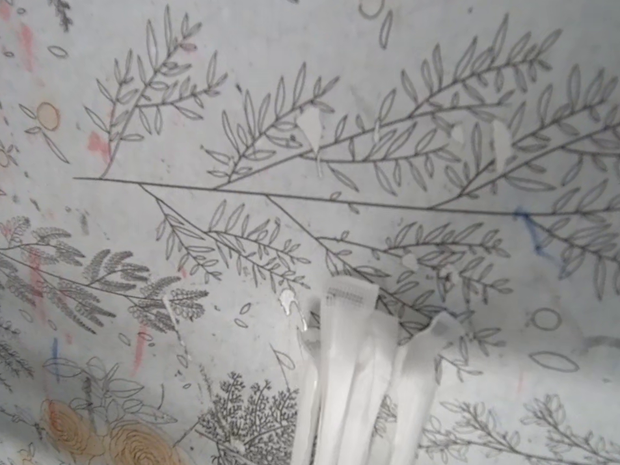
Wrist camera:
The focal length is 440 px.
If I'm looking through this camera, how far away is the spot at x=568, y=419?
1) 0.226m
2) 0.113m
2

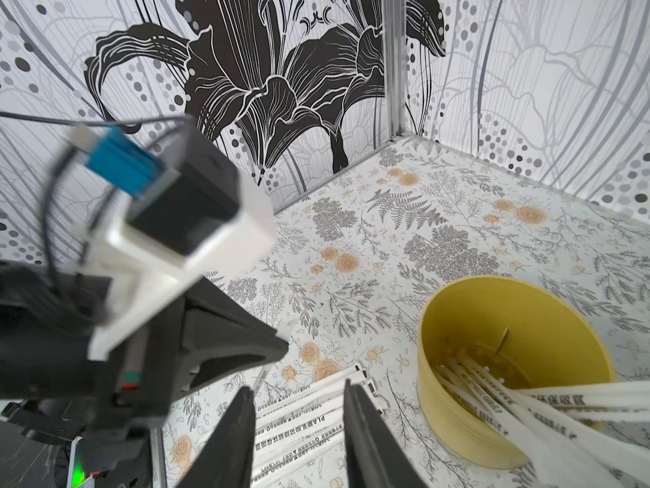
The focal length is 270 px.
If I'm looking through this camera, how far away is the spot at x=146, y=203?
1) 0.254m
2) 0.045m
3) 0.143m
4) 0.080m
4

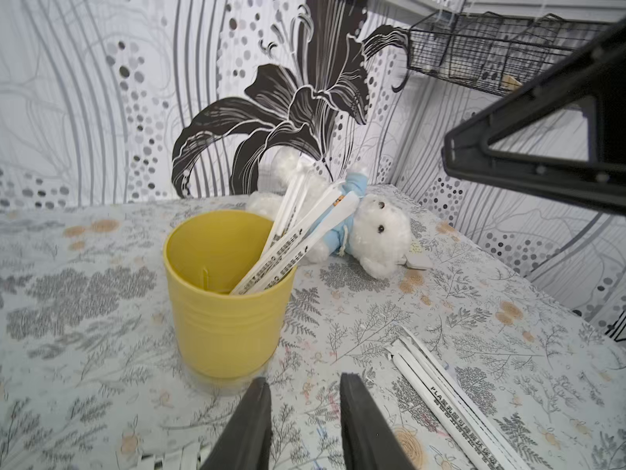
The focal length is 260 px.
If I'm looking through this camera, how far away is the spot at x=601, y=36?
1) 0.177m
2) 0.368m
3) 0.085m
3

